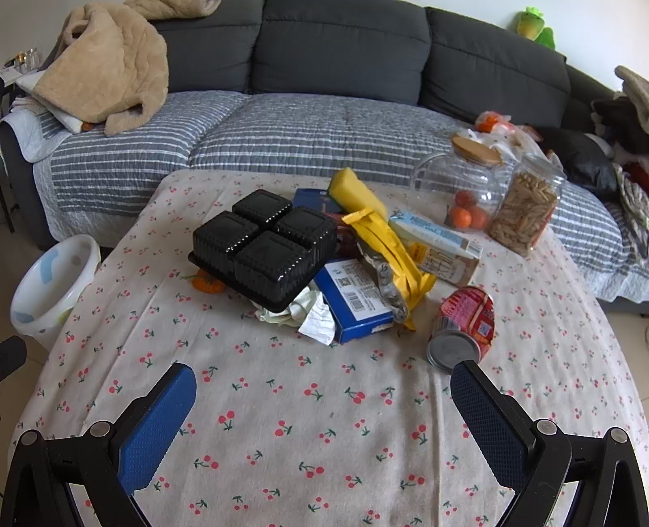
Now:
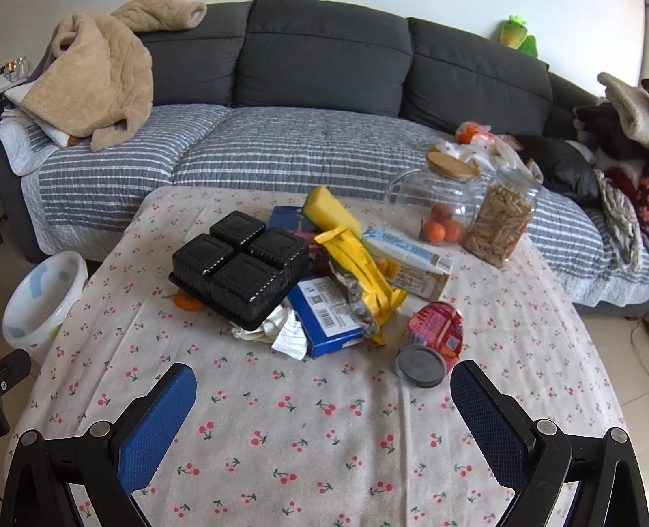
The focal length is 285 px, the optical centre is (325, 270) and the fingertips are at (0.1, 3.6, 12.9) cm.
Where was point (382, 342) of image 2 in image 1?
[412, 327]
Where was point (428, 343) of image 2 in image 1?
[461, 328]
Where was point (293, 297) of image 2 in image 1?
[320, 279]
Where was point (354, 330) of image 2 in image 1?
[384, 315]
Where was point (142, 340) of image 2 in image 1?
[158, 324]
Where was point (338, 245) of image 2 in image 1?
[366, 226]
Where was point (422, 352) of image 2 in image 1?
[456, 338]
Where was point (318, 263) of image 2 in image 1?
[345, 245]
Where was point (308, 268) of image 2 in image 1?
[336, 250]
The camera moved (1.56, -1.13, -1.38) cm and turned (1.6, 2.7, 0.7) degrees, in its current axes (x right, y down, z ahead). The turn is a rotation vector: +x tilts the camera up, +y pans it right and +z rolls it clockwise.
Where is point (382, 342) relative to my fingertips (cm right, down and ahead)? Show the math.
In image 1: (412, 327)
Lens distortion: too large to triangulate
Estimated depth ≈ 28.7 cm
Right of the camera ≈ 5.9 cm
Down from the camera ≈ 7.5 cm
Offset = (right, down, depth) - fingertips = (5.9, 7.5, 28.7) - (0.1, 3.6, 12.9) = (5.8, 3.9, 15.8) cm
Would closing now pinch that exact spot? no
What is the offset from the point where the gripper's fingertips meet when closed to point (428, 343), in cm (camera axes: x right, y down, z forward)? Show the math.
In image 1: (461, 328)
Lens distortion: too large to triangulate
Estimated depth ≈ 25.2 cm
Right of the camera ≈ 9.8 cm
Down from the camera ≈ 6.9 cm
Offset = (right, down, depth) - fingertips = (9.8, 6.9, 25.2) - (0.1, 3.6, 12.9) = (9.7, 3.3, 12.3) cm
Would closing now pinch that exact spot? no
